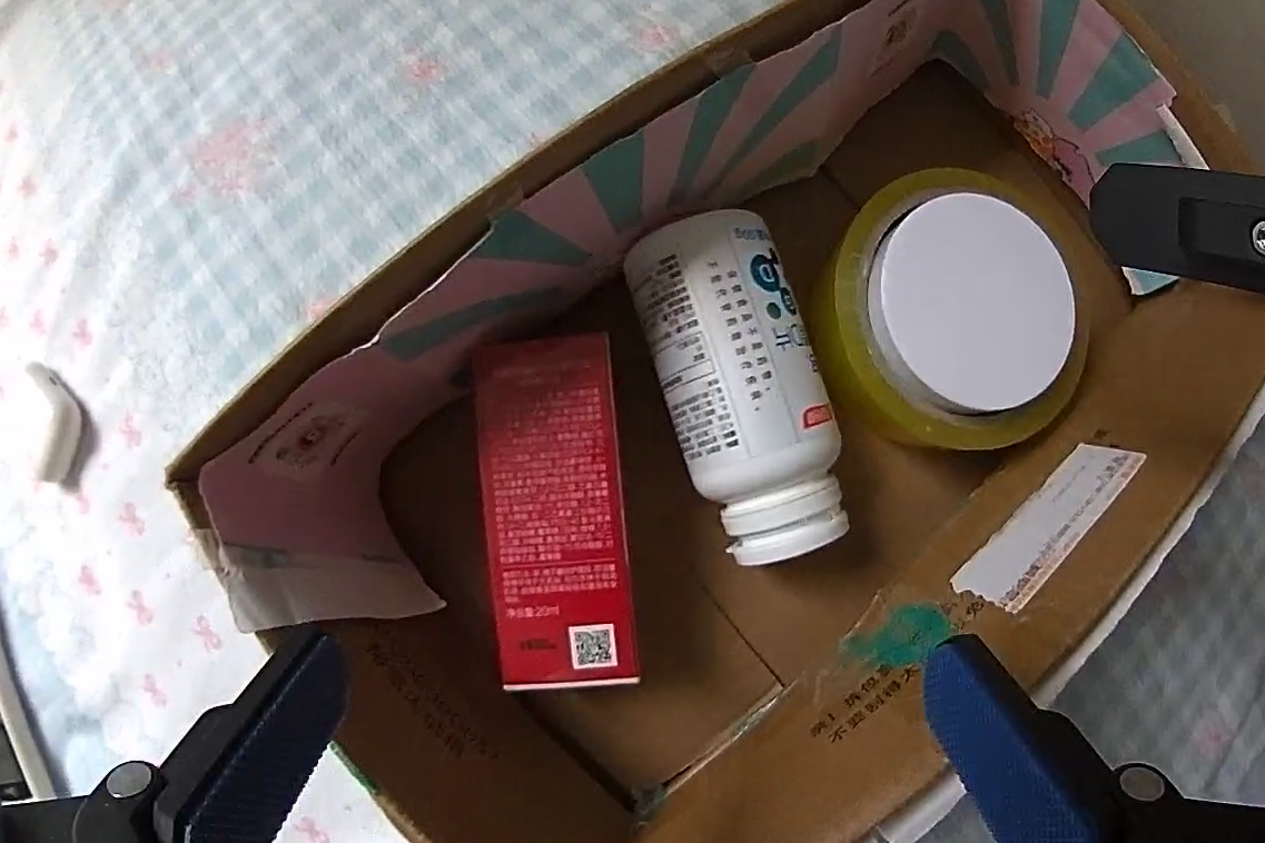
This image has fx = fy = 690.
(1) i want the white pill bottle seen at 722,320 where the red carton seen at 549,446 is. how far left/right, up/down and forward/back in camera terms?
Solution: Left by 50 mm; down by 36 mm; forward by 1 mm.
(2) Where is the cardboard box seen at 778,702 relative to the white round lid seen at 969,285 in the image, left or right?
Solution: Left.
(3) Does the white pill bottle stay within the width that fits between gripper fingers opened to 97 mm? Answer yes or no.
Solution: Yes.
